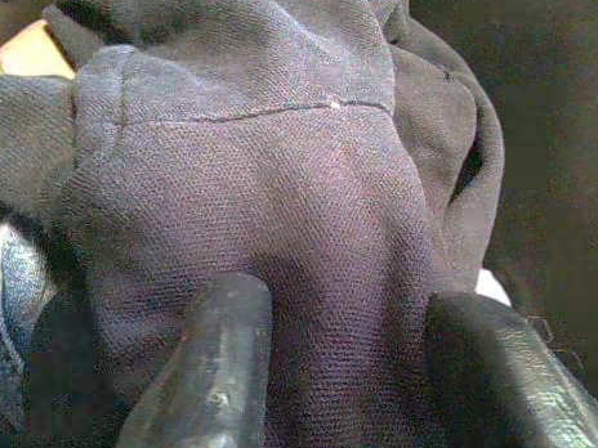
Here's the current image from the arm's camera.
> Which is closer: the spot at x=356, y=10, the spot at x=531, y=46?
The spot at x=356, y=10
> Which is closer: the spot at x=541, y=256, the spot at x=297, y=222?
The spot at x=297, y=222
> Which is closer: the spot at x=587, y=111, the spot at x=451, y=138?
The spot at x=451, y=138
